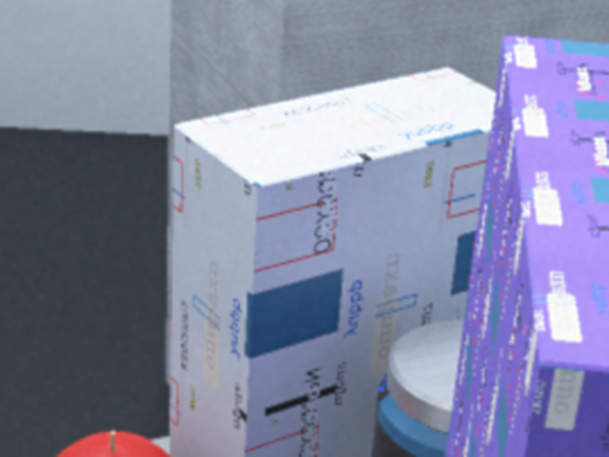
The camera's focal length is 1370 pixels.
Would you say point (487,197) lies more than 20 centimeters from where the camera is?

yes

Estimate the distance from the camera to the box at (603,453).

28.9 centimeters or so.

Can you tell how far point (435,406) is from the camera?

55.2 centimeters or so.

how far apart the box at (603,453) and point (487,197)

It comes to 17.3 centimeters.

